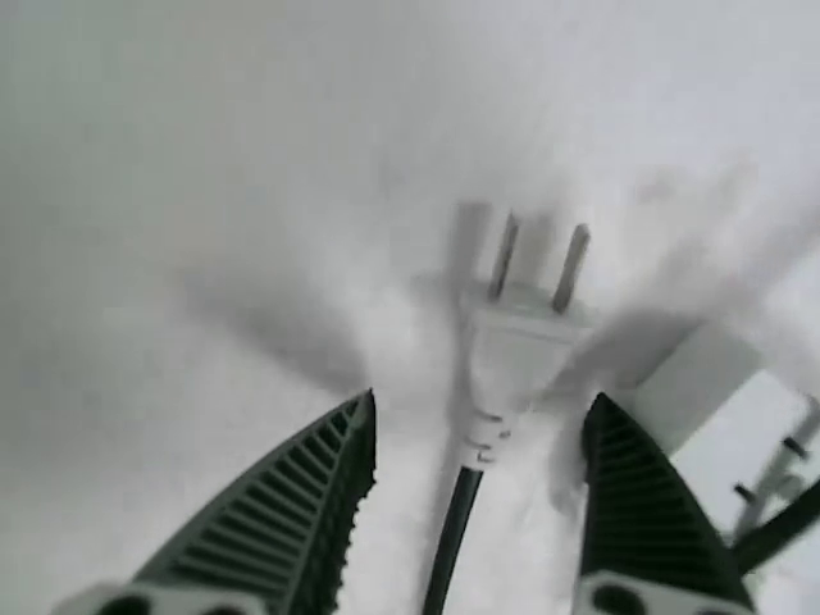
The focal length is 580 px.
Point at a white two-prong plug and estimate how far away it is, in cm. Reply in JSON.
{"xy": [525, 332], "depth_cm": 11.5}
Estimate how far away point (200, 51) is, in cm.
10.8
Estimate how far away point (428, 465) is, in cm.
14.5
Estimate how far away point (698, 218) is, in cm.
11.8
